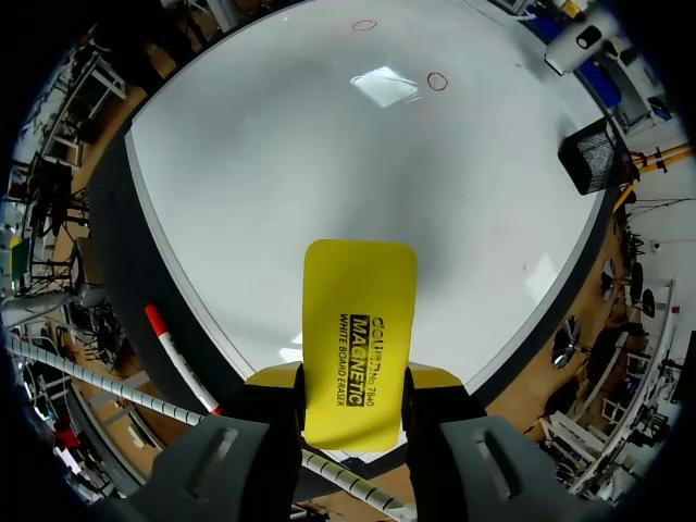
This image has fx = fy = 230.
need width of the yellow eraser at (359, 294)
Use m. 0.043 meters
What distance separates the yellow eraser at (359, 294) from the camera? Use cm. 8.9 centimeters
